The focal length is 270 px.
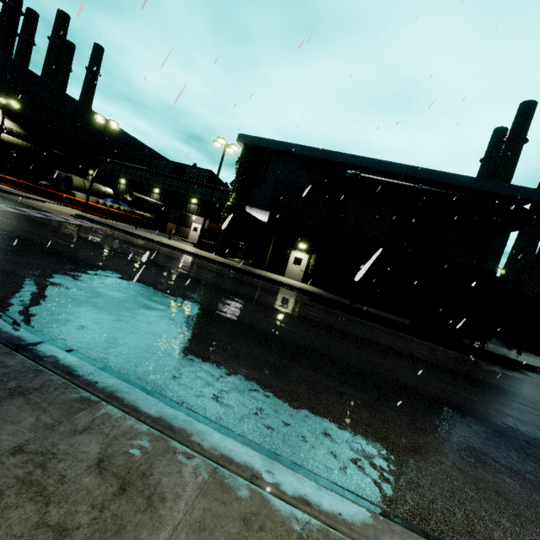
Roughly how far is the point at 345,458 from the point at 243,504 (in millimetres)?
1714

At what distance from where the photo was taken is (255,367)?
4.84 metres

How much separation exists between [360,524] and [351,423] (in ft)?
6.54

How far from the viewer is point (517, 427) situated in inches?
228

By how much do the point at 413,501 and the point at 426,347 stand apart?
1072cm

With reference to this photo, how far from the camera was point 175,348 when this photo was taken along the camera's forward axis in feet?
15.3

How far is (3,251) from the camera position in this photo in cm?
722

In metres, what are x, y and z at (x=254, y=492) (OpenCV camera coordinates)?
(-0.12, 1.71, 2.08)

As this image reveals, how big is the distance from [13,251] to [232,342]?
6877 millimetres

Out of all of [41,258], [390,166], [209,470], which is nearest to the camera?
[209,470]

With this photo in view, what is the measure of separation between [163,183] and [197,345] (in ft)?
122

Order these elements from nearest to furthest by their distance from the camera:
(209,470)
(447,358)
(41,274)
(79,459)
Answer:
(79,459)
(209,470)
(41,274)
(447,358)

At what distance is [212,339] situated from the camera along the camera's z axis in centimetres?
551

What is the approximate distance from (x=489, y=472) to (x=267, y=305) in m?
7.57

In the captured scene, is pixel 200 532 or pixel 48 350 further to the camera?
pixel 48 350

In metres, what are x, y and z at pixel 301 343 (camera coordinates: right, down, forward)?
(0.82, 1.92, 7.04)

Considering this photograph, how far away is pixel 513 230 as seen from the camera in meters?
19.3

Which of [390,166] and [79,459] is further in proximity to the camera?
[390,166]

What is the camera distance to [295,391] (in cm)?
440

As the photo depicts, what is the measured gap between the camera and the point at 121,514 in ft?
5.44

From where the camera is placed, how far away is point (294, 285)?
18719 millimetres

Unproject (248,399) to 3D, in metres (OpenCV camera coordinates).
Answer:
(-0.30, 1.81, 3.78)

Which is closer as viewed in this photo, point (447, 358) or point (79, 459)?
point (79, 459)
